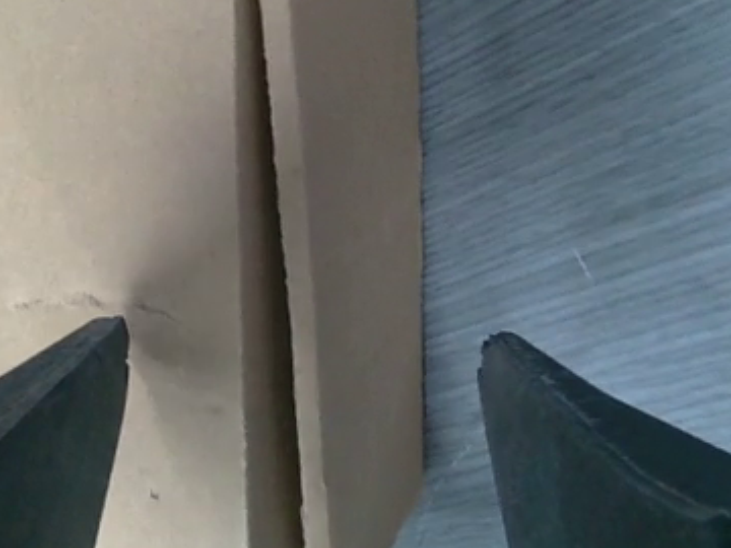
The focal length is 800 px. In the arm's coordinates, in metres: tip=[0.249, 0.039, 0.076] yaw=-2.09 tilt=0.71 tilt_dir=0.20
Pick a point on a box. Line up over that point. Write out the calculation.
Box: at (39, 41)
Spot straight below the gripper: (301, 340)
Gap right in the picture ≈ -0.045 m
Gap up in the picture ≈ 0.054 m
Picture right, in the arm's axes = (cos(yaw), sin(yaw)) = (cos(-2.09), sin(-2.09)) = (-0.496, -0.868)
Picture up, in the arm's axes = (-sin(yaw), cos(yaw)) = (0.868, -0.496)
Move = gap right × picture right + gap up × picture up = -0.045 × (-0.496, -0.868) + 0.054 × (0.868, -0.496) = (0.069, 0.012) m
Goal = tip + move = (0.249, 0.039) + (0.069, 0.012) = (0.318, 0.051) m
Length of the move = √(0.069² + 0.012²) = 0.070 m
Lined up before the move (within 0.02 m)? 0.070 ≥ 0.02, so no
